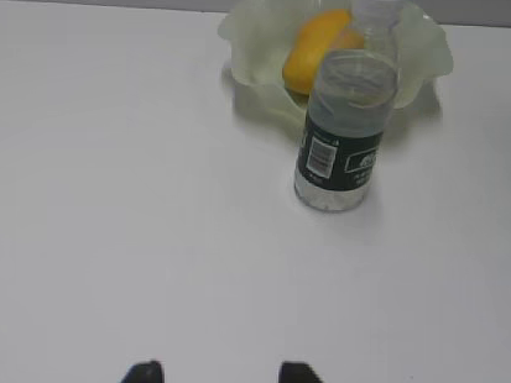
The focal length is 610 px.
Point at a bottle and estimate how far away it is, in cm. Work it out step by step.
Position in the image: (349, 108)
Endpoints: (315, 82), (391, 104)
Size in pixels = sqrt((391 - 315)^2 + (104 - 82)^2) = 79 px
True size ≈ 5.4 cm
Distance = focal length * true size / size in pixels = 610 * 5.4 / 79 = 41.7 cm
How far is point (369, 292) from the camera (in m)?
0.435
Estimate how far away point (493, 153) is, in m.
0.539
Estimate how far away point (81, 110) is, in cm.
56.5
